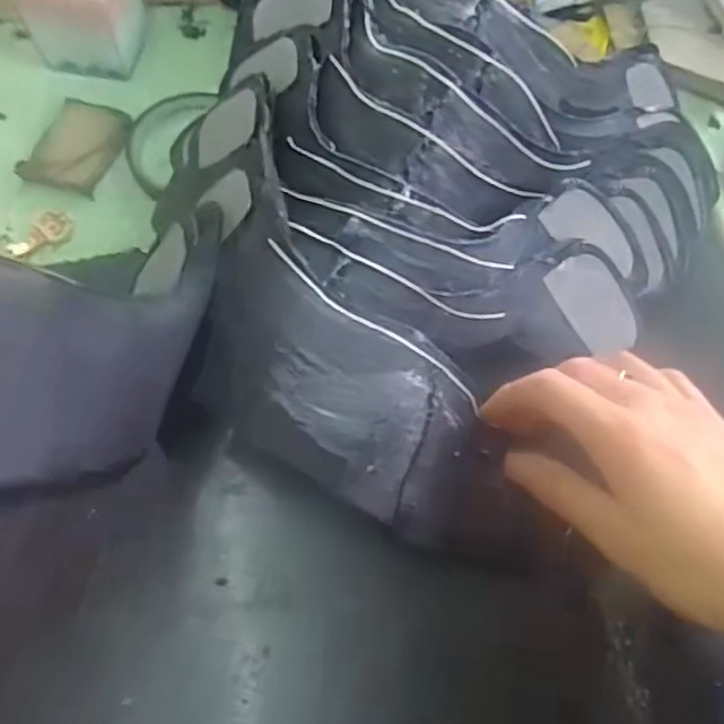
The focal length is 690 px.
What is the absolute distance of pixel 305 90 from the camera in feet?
1.220

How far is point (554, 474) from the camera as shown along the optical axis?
0.282 m

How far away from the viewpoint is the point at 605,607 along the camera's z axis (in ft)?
1.020

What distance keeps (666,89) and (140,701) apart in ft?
1.478

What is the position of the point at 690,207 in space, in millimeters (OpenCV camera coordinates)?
(184, -87, 374)

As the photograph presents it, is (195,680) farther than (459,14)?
No

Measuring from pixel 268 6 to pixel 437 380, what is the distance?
256mm

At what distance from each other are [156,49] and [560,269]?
1.066ft

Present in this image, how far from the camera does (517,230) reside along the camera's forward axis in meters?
0.345

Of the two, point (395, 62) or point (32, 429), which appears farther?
point (395, 62)

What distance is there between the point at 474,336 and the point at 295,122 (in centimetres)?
15.0

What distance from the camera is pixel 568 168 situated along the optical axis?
0.371 m

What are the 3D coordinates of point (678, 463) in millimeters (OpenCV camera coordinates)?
(117, 37, 246)

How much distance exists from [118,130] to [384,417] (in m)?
0.281

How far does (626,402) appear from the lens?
10.61 inches

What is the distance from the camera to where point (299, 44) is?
384 millimetres

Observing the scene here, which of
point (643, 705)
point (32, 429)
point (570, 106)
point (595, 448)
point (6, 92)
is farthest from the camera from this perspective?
point (6, 92)

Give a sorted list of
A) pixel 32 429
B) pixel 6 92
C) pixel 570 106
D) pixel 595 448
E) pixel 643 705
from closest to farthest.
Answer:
pixel 32 429, pixel 595 448, pixel 643 705, pixel 570 106, pixel 6 92

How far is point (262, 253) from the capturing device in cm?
30.8

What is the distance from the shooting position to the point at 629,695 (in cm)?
29.6

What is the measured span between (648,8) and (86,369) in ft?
1.517

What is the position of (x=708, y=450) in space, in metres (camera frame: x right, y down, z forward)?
(0.131, 0.033, 0.252)

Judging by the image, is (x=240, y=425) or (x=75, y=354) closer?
(x=75, y=354)
